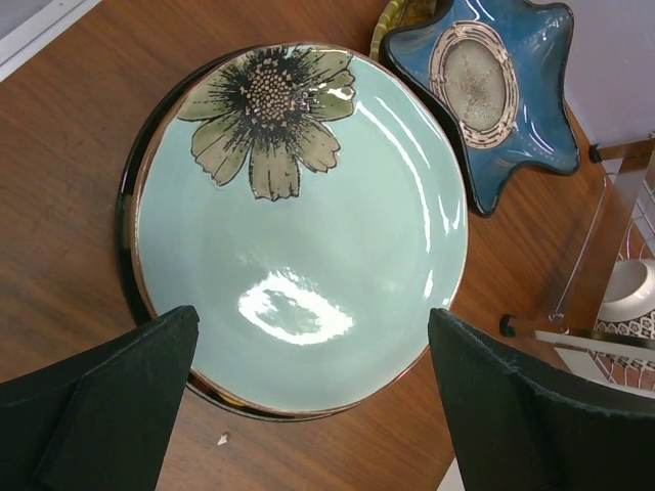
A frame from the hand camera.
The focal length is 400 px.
**What direction, left or right, puts the gripper in line with the blue star-shaped plate near (485, 63)?**
right

**Distance the end effector must still advance to draw even with the blue star-shaped plate near (485, 63)? In millimeters, please.**
259

